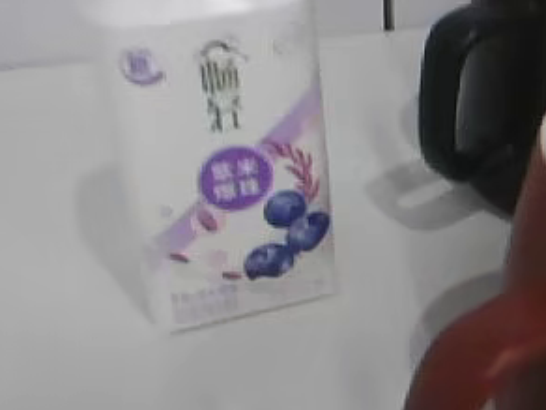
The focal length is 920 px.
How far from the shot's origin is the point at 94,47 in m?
0.23

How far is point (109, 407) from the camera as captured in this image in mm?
241

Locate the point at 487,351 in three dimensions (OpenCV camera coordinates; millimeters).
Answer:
(37, 25, 155)

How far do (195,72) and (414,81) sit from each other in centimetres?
18.2

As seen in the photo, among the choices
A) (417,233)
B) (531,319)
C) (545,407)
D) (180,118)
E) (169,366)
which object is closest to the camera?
(531,319)

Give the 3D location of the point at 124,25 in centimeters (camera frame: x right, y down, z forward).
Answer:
(-3.4, -4.1, 21.9)

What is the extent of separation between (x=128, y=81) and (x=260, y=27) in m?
0.03

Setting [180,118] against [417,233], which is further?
[417,233]

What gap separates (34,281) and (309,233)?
0.09 m

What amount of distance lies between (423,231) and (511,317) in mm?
135

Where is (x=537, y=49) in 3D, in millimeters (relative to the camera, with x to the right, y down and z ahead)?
(76, -45, 263)

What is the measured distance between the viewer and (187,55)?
222mm

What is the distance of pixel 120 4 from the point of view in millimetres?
221

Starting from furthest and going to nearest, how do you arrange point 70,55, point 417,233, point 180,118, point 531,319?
point 70,55 → point 417,233 → point 180,118 → point 531,319

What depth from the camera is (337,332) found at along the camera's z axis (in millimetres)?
257

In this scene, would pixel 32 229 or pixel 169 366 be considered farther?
pixel 32 229

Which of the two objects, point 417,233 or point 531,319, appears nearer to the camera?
point 531,319

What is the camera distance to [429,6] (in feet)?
1.44

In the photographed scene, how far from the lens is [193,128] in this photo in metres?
0.23

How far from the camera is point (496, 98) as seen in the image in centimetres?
27.6

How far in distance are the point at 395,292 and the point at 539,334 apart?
11.3 cm

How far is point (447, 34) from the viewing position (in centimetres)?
25.5

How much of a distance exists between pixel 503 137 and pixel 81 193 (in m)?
0.15
